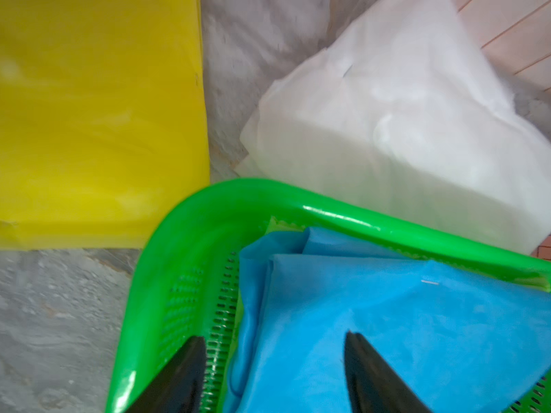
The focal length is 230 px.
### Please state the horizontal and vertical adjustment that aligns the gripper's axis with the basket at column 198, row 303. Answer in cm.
Left 7 centimetres; down 8 centimetres.

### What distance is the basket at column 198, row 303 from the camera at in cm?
21 centimetres.

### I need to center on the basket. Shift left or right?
Left.

